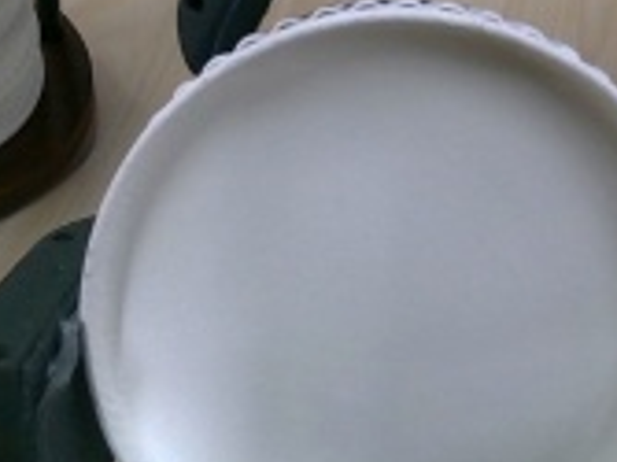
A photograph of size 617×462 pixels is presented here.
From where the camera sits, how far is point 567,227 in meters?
0.075

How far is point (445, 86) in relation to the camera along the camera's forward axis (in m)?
0.073

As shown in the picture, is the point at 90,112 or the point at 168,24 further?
the point at 168,24

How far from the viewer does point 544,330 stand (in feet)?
0.254

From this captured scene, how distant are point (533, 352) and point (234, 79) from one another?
0.039 m

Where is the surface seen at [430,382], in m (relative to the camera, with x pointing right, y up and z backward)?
(0.012, -0.015, -0.079)

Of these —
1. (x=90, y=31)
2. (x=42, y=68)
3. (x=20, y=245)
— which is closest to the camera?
(x=20, y=245)

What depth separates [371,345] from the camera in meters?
0.079

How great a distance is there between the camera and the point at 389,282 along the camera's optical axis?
3.04 inches

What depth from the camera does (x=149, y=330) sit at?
80 mm

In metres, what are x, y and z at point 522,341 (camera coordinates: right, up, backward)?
(0.021, -0.011, -0.078)

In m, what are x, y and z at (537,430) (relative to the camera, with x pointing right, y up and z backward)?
(0.023, -0.020, -0.079)

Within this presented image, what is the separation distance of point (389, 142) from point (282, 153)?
0.010m

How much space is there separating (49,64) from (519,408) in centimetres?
20.7

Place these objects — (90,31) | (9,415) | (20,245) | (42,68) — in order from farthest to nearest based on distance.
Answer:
(90,31)
(42,68)
(20,245)
(9,415)

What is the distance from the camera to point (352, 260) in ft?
0.253

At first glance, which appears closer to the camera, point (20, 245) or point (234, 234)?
point (234, 234)

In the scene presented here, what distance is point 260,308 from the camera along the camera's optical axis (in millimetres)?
79

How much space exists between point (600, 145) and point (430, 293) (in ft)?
0.068

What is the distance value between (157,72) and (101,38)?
25 mm

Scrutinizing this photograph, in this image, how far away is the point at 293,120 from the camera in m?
0.074

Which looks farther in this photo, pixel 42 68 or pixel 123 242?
pixel 42 68
